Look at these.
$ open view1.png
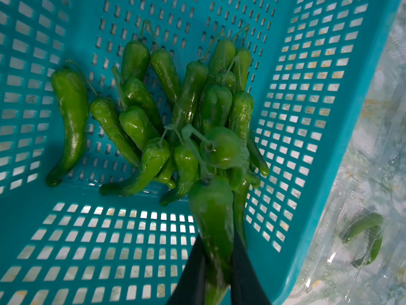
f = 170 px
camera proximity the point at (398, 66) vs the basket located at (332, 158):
the basket located at (332, 158)
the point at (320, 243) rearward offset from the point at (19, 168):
18.7 centimeters
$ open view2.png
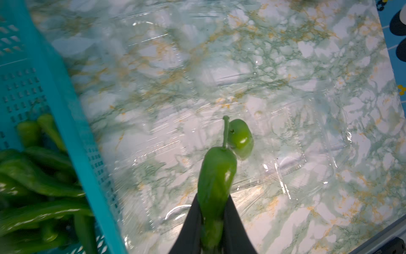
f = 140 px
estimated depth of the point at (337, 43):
38.8 centimeters
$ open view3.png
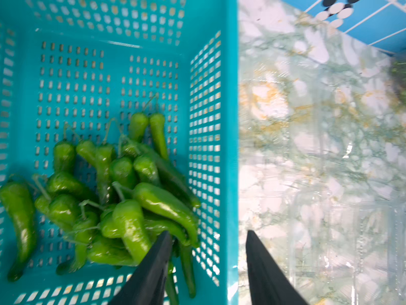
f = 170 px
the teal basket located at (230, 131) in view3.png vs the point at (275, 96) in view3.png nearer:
the teal basket located at (230, 131) in view3.png
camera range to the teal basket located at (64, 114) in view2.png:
14.9 centimeters
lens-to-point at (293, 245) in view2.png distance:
30.9 centimeters
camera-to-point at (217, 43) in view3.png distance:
18.1 centimeters
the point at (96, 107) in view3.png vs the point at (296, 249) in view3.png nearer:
the point at (96, 107) in view3.png
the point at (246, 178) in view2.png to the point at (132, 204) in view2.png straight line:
21.8 centimeters
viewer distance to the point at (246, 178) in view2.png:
29.6 centimeters
